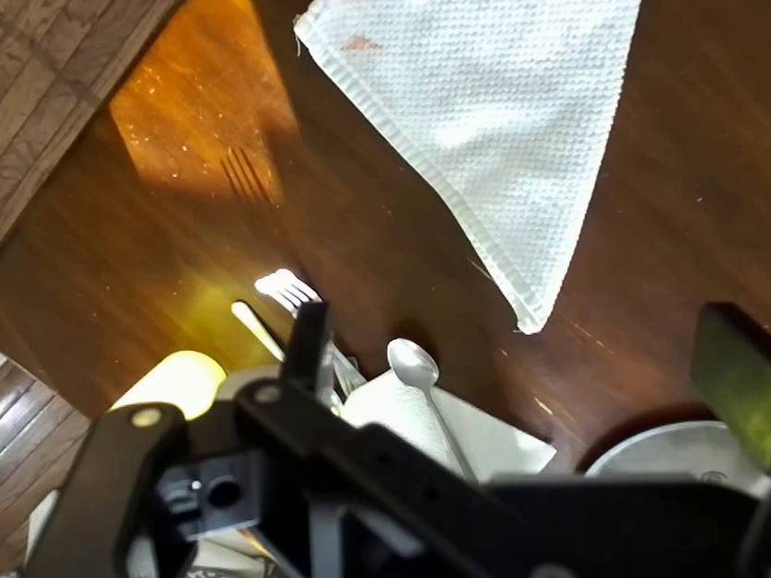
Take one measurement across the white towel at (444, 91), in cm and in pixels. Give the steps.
Physical size: about 18.4 cm
Edges: (318, 63), (609, 128)
Size in pixels = sqrt((609 - 318)^2 + (128 - 63)^2) = 298 px
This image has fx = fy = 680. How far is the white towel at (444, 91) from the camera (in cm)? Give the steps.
Distance from the camera = focal length * physical size / size in pixels = 680 * 18.4 / 298 = 42.0 cm
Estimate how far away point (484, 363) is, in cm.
51.1
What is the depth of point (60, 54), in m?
1.279
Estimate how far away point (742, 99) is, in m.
0.403
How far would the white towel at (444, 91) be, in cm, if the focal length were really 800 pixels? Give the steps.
Distance from the camera = focal length * physical size / size in pixels = 800 * 18.4 / 298 = 49.4 cm
